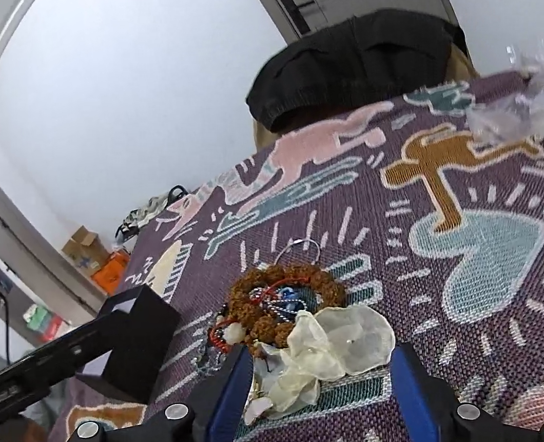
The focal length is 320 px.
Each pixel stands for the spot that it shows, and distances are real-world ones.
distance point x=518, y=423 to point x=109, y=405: 0.39 m
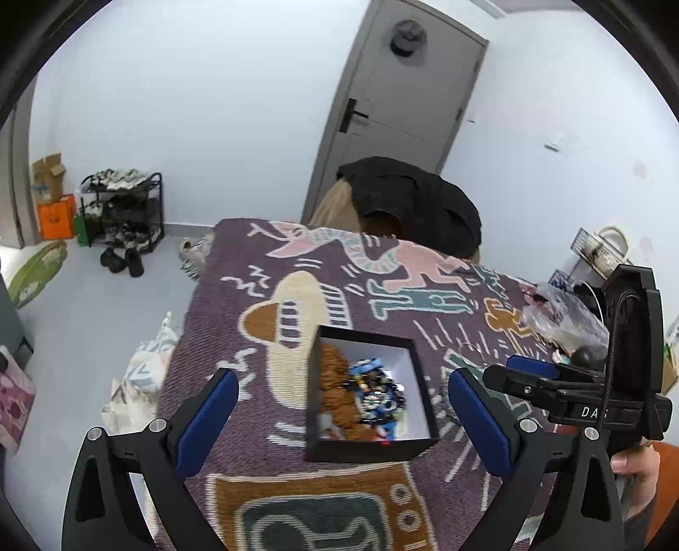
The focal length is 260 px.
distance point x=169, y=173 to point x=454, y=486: 1.92 m
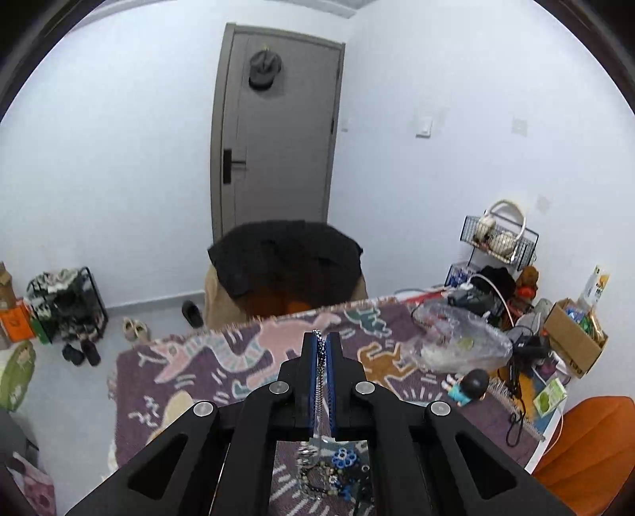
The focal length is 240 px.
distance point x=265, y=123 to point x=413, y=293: 1.36 m
